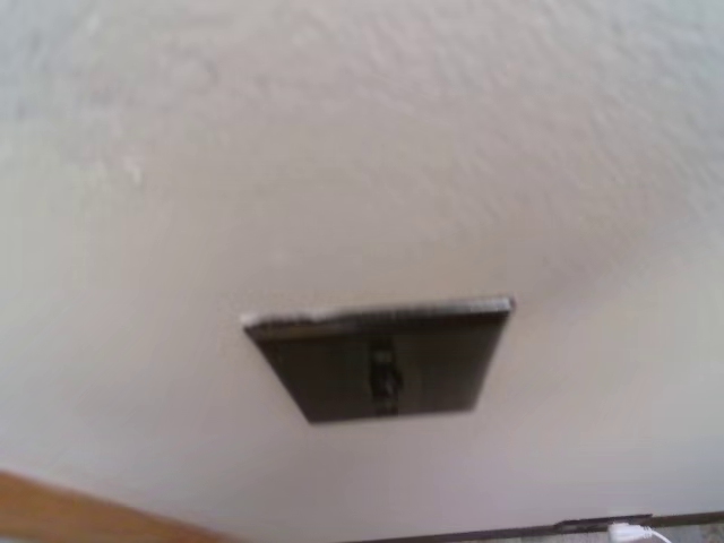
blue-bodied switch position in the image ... blue-bodied switch not visible
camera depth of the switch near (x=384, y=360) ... 21.4 cm
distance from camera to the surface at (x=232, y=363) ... 21.5 cm
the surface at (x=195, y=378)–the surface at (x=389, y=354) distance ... 6.7 cm
